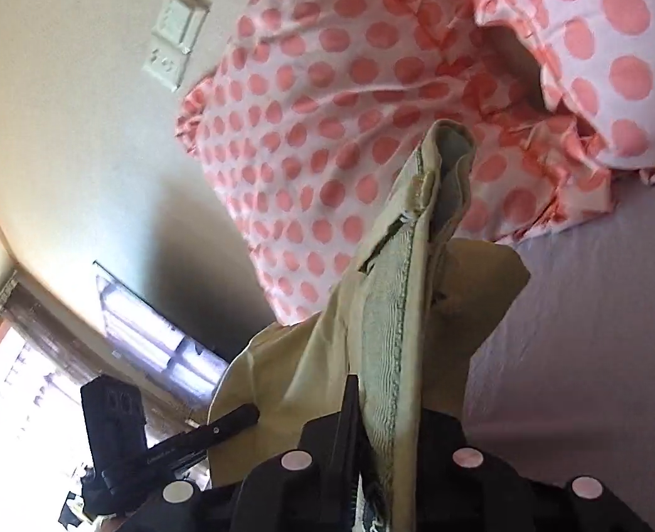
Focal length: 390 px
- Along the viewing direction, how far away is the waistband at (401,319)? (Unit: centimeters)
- 9.3 cm
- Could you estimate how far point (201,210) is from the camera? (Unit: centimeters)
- 82.2 cm
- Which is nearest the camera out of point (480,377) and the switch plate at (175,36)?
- point (480,377)
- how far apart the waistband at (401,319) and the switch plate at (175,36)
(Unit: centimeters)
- 59.7 cm
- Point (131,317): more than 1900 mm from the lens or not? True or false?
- false
